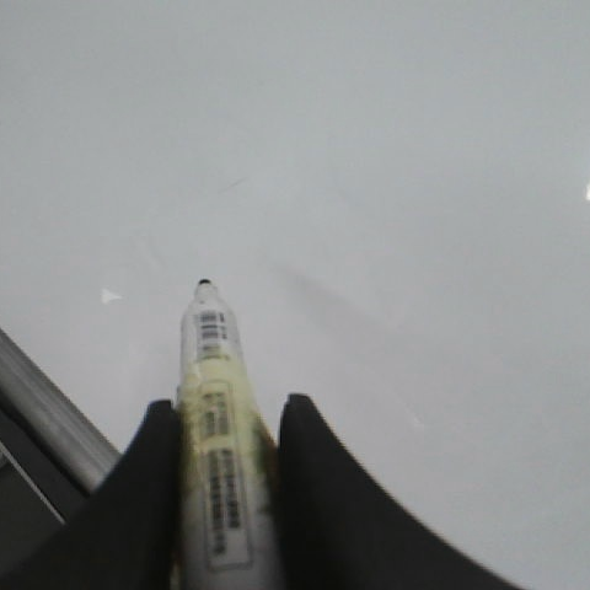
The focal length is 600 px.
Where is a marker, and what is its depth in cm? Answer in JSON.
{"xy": [229, 455], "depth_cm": 9.6}
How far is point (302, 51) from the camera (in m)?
0.275
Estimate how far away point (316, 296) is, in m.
0.247
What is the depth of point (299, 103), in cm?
27.0
